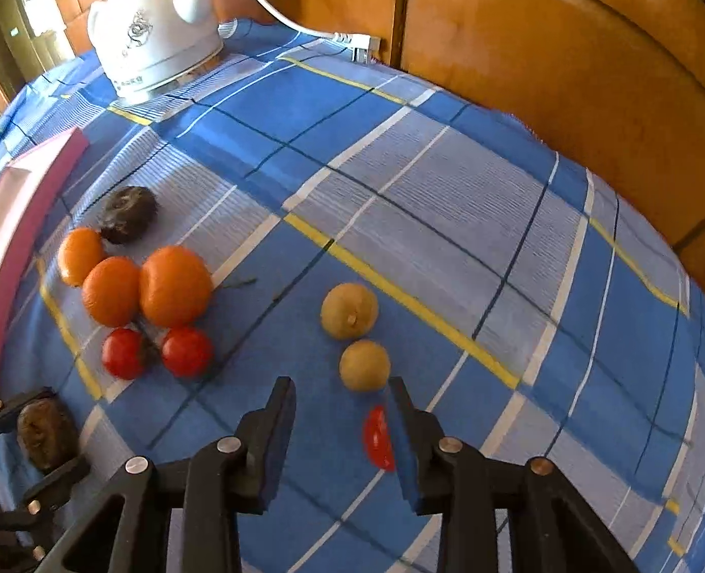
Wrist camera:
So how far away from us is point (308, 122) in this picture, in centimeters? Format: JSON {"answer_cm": 22.2}
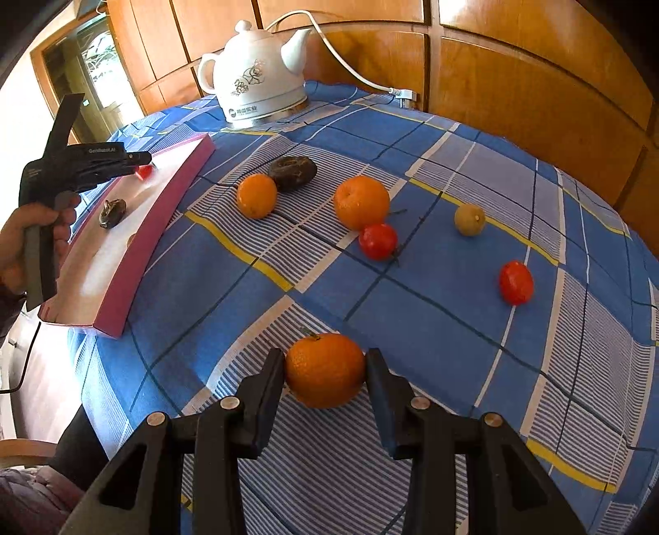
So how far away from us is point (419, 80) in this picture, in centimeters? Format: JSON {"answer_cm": 29.3}
